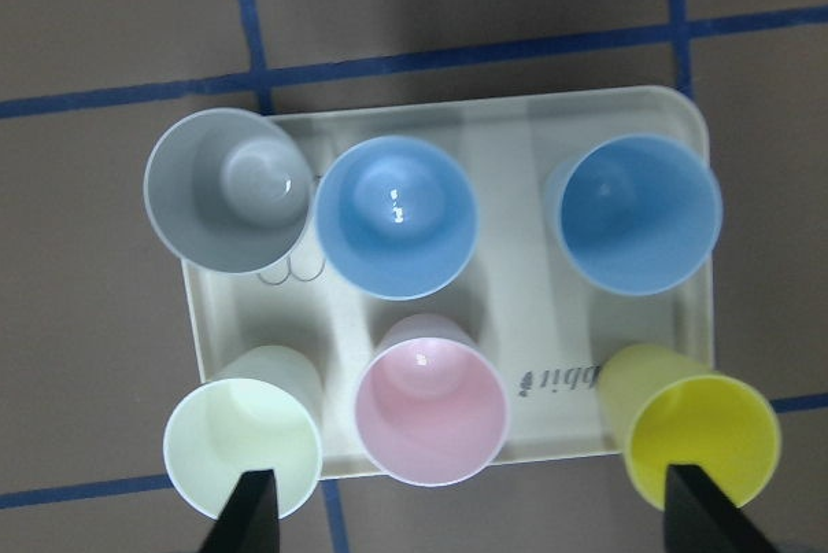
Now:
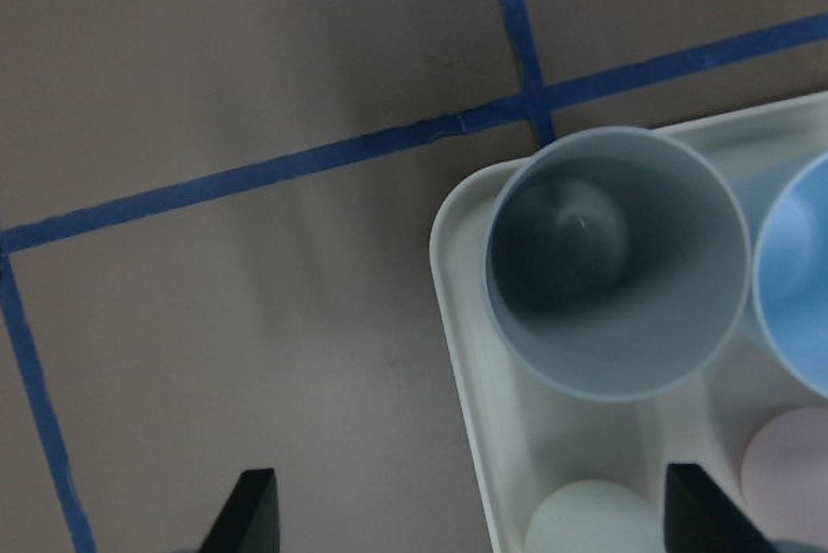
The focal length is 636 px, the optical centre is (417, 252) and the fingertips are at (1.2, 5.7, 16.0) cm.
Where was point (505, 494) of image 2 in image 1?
[217, 348]
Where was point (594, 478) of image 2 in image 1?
[283, 345]
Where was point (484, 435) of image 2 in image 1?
[204, 309]
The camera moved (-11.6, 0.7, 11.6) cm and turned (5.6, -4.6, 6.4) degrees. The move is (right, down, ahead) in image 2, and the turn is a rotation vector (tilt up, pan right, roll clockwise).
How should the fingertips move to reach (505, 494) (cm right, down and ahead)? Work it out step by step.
Same point in image 1: (217, 348)
Lens distortion: small
Without the rotation = (217, 348) rotated by (-5.6, 4.6, -6.4) degrees = (283, 429)
Parallax in x = 283 - 505 = -222 px
Pixels from centre = 283 - 417 = -134 px
Depth = (focal length * move right - pixels from centre * move ahead) / parallax = (636 * (-11.6) - (-134) * 11.6) / (-222) = (-7377.6 - (-1554.4)) / (-222) = -5823.2 / (-222) = 26.2 cm
Right of the camera = (x - centre x) * depth / focal length = (505 - 417) * 26.2 / 636 = 3.6 cm
Down from the camera = (y - centre y) * depth / focal length = (494 - 252) * 26.2 / 636 = 10.0 cm
Offset = (right, down, depth) - fingertips = (3.6, 10.0, 26.2) - (1.2, 5.7, 16.0) = (2.4, 4.3, 10.2) cm
Would closing now pinch that exact spot? no
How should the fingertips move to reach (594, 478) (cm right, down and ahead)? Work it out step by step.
Same point in image 1: (283, 345)
Lens distortion: small
Without the rotation = (283, 345) rotated by (-5.6, 4.6, -6.4) degrees = (348, 420)
Parallax in x = 348 - 594 = -246 px
Pixels from centre = 348 - 417 = -69 px
Depth = (focal length * move right - pixels from centre * move ahead) / parallax = (636 * (-11.6) - (-69) * 11.6) / (-246) = (-7377.6 - (-800.4)) / (-246) = -6577.2 / (-246) = 26.7 cm
Right of the camera = (x - centre x) * depth / focal length = (594 - 417) * 26.7 / 636 = 7.4 cm
Down from the camera = (y - centre y) * depth / focal length = (478 - 252) * 26.7 / 636 = 9.5 cm
Offset = (right, down, depth) - fingertips = (7.4, 9.5, 26.7) - (1.2, 5.7, 16.0) = (6.2, 3.8, 10.7) cm
Would closing now pinch that exact spot? no
